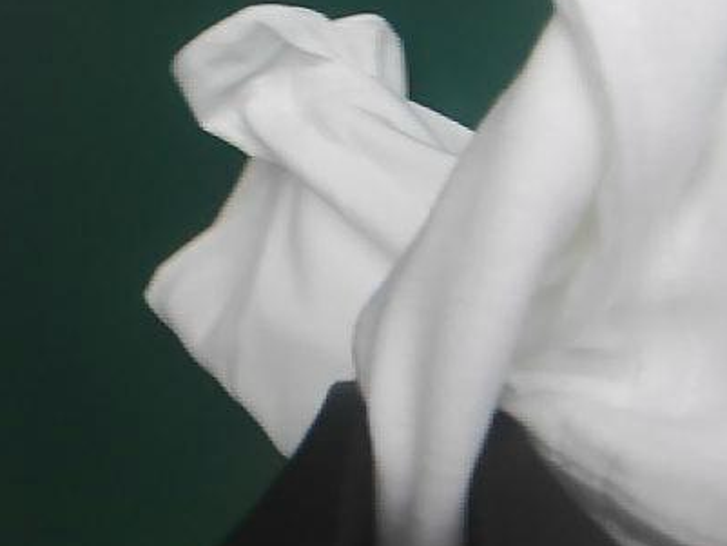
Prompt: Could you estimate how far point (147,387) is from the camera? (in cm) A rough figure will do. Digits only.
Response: 40

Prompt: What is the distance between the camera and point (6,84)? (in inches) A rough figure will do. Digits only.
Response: 21

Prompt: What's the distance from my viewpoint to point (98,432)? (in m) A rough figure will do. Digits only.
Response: 0.41

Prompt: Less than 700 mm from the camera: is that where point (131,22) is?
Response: Yes.

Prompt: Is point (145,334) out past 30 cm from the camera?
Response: Yes.

